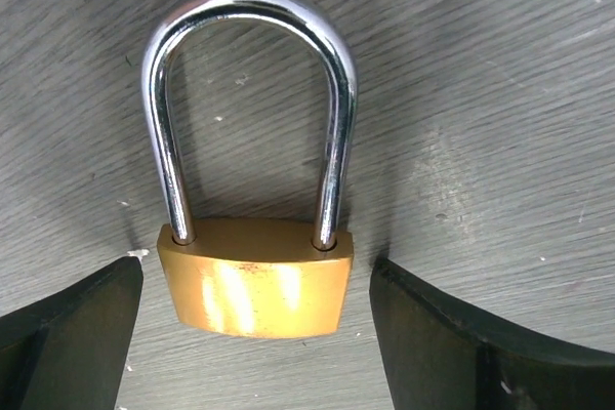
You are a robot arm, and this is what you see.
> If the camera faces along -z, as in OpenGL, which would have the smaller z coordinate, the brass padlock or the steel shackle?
The brass padlock
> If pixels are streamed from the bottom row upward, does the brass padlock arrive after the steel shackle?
No
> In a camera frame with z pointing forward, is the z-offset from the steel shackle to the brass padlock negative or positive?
Positive
